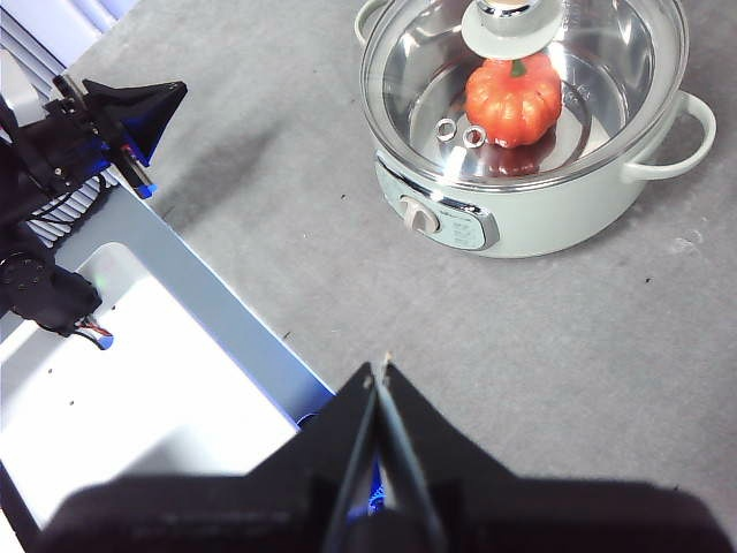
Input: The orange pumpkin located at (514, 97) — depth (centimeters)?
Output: Estimated at 41.3 cm.
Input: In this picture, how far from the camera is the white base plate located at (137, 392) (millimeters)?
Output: 520 mm.
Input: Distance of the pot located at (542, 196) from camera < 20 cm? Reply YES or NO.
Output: NO.
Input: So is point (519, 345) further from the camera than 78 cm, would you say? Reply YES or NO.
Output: NO.
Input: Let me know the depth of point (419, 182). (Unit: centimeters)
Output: That's 39.2 cm.
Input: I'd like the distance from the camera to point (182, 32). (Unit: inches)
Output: Depth: 27.9 in.
